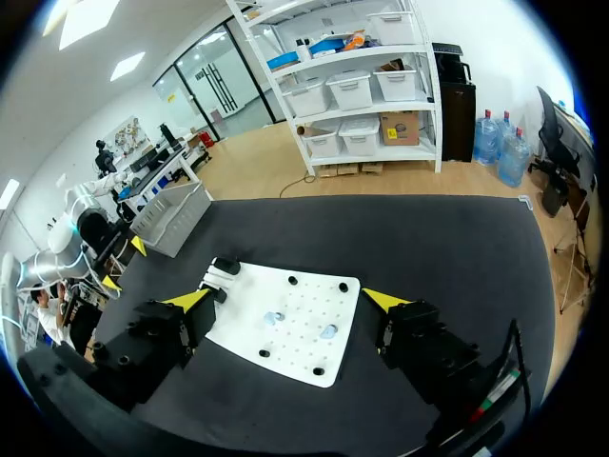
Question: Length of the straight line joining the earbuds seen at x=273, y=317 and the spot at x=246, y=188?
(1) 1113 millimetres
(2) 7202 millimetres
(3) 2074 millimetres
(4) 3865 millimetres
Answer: 3

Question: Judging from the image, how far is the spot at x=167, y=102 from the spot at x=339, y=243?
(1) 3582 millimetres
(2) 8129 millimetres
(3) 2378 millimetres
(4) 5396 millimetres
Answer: 4

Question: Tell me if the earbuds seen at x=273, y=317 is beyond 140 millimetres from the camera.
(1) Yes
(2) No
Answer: 1

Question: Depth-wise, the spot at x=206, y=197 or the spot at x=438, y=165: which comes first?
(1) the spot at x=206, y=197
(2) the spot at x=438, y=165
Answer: 1

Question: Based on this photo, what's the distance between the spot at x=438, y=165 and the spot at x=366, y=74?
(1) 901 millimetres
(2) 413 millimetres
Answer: 1

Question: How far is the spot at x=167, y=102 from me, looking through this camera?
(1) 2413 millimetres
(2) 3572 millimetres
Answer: 2

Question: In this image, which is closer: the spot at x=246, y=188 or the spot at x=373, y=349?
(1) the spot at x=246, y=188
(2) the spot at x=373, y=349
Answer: 2

